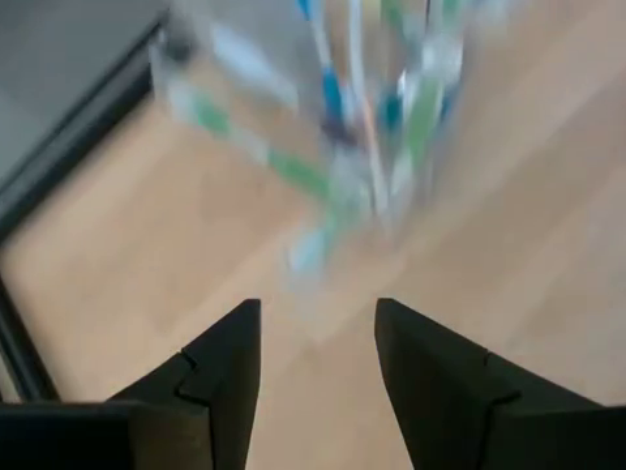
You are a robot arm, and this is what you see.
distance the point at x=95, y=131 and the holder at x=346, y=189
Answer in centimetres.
Approximately 26.4cm.
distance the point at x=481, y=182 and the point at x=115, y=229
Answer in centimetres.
Approximately 32.5cm.
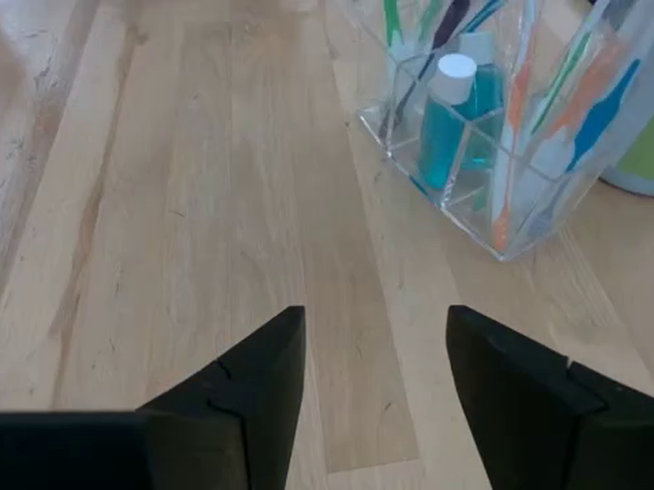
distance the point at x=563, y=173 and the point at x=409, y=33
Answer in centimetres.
Approximately 14.6cm.
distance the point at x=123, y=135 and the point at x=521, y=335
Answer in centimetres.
Approximately 35.3cm.
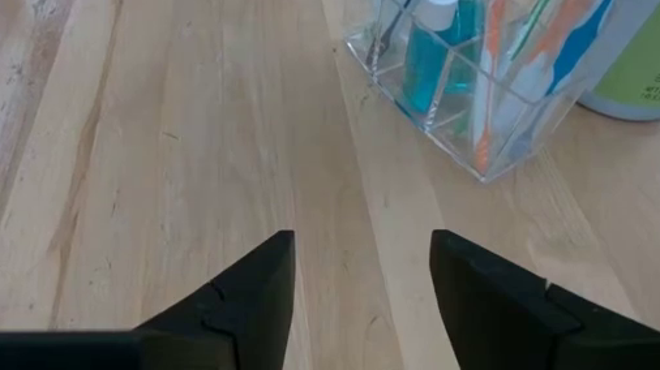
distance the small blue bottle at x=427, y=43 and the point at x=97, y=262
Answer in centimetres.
Approximately 24.7cm.
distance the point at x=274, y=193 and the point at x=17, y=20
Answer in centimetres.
Approximately 30.3cm.
